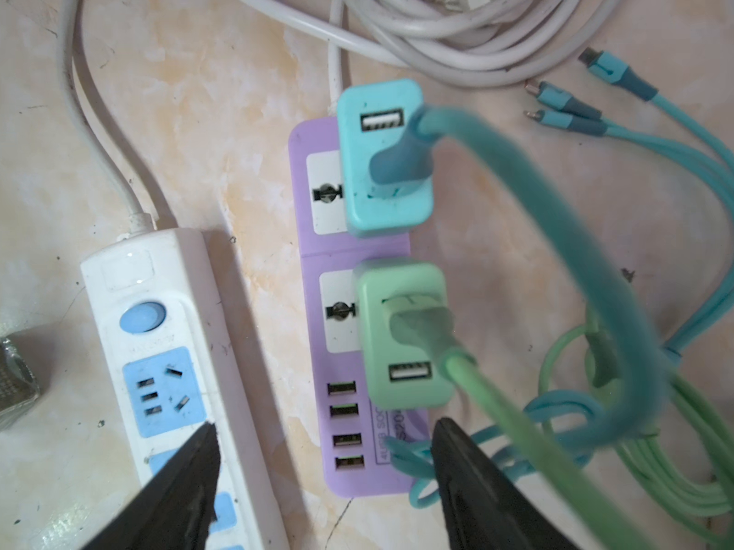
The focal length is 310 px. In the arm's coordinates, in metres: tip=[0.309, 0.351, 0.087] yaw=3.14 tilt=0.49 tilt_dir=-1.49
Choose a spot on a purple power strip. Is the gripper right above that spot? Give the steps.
Purple power strip: at (336, 250)
Going straight down, the gripper lands at: (326, 384)
Gap right in the image ≈ 0.005 m
Gap up in the image ≈ 0.056 m
Image right, in the arm's axes = (cos(yaw), sin(yaw)) = (cos(3.14), sin(3.14)) = (-1.000, 0.002)
Image up, in the arm's axes = (-sin(yaw), cos(yaw)) = (-0.002, -1.000)
Move = gap right · image right + gap up · image up = 0.005 · (-1.000, 0.002) + 0.056 · (-0.002, -1.000) = (-0.005, -0.056) m
New position = tip + move = (0.309, 0.351) + (-0.005, -0.056) = (0.304, 0.295) m
Length of the move = √((-0.005)² + (-0.056)²) = 0.056 m
Lined up (within 0.02 m)? 0.056 ≥ 0.02, so no
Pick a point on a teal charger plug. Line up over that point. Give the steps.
Teal charger plug: at (388, 207)
Going straight down, the gripper lands at: (326, 384)
Gap right in the image ≈ 0.020 m
Gap up in the image ≈ 0.065 m
Image right, in the arm's axes = (cos(yaw), sin(yaw)) = (cos(3.14), sin(3.14)) = (-1.000, 0.002)
Image up, in the arm's axes = (-sin(yaw), cos(yaw)) = (-0.002, -1.000)
Move = gap right · image right + gap up · image up = 0.020 · (-1.000, 0.002) + 0.065 · (-0.002, -1.000) = (-0.020, -0.065) m
New position = tip + move = (0.309, 0.351) + (-0.020, -0.065) = (0.289, 0.286) m
Length of the move = √((-0.020)² + (-0.065)²) = 0.068 m
Lined up before moving (within 0.02 m)? 0.068 ≥ 0.02, so no
